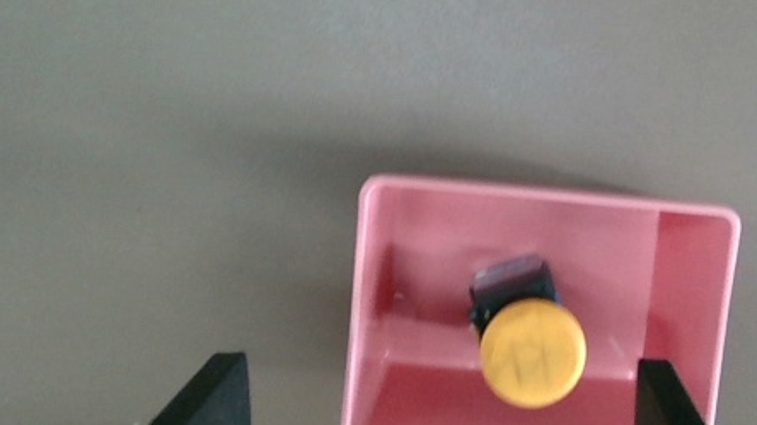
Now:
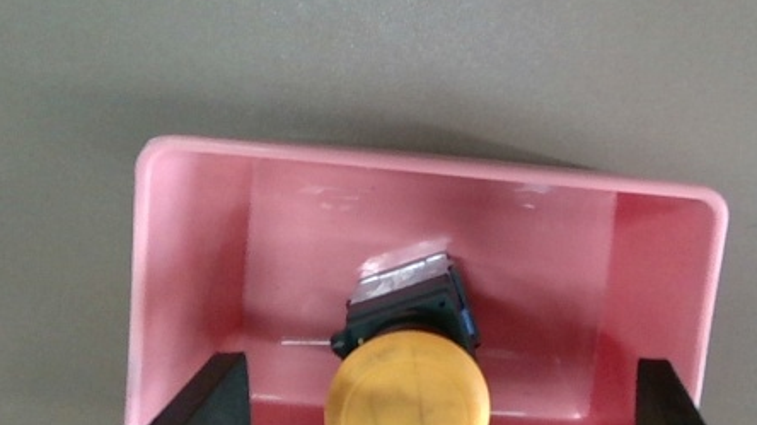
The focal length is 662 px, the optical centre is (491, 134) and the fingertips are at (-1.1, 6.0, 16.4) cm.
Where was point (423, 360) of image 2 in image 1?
[545, 319]
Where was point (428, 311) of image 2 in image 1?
[535, 292]
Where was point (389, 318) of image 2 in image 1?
[509, 297]
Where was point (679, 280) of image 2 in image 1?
[705, 275]
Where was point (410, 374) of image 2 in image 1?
[536, 328]
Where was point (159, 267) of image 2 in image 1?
[368, 262]
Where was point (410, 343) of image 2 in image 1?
[536, 307]
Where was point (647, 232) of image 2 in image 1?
[681, 240]
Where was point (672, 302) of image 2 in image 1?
[700, 292]
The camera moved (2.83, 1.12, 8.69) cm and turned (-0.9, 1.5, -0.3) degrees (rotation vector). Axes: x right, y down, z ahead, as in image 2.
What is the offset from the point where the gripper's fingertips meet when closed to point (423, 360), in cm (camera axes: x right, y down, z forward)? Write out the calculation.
In image 1: (545, 319)
Lens distortion: small
Corrected for the turn = (545, 319) rotated by (0.9, -1.5, 0.3) degrees = (526, 308)
Disparity in x = 526 − 423 = 103 px
Pixels from centre = 526 − 491 = 35 px
Depth = (focal length × move right − pixels from centre × move ahead) ÷ disparity = (662 × 2.83 − 35 × 8.69) ÷ 103 = (1873.46 − 304.15) ÷ 103 = 1569.31 ÷ 103 = 15.2 cm
Right of the camera = (x − centre x) × depth ÷ focal length = (423 − 491) × 15.2 ÷ 662 = -1.6 cm
Down from the camera = (y − centre y) × depth ÷ focal length = (360 − 134) × 15.2 ÷ 662 = 5.2 cm
Offset = (right, down, depth) − fingertips = (-1.6, 5.2, 15.2) − (-1.1, 6.0, 16.4) = (-0.5, -0.8, -1.2) cm
Would closing now pinch that exact spot? yes
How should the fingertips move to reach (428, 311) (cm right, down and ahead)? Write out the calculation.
In image 1: (535, 292)
Lens distortion: small
Corrected for the turn = (535, 292) rotated by (0.9, -1.5, 0.3) degrees = (517, 281)
Disparity in x = 517 − 428 = 89 px
Pixels from centre = 517 − 491 = 26 px
Depth = (focal length × move right − pixels from centre × move ahead) ÷ disparity = (662 × 2.83 − 26 × 8.69) ÷ 89 = (1873.46 − 225.94) ÷ 89 = 1647.52 ÷ 89 = 18.5 cm
Right of the camera = (x − centre x) × depth ÷ focal length = (428 − 491) × 18.5 ÷ 662 = -1.8 cm
Down from the camera = (y − centre y) × depth ÷ focal length = (311 − 134) × 18.5 ÷ 662 = 4.9 cm
Offset = (right, down, depth) − fingertips = (-1.8, 4.9, 18.5) − (-1.1, 6.0, 16.4) = (-0.7, -1.1, 2.1) cm
Would closing now pinch that exact spot? no
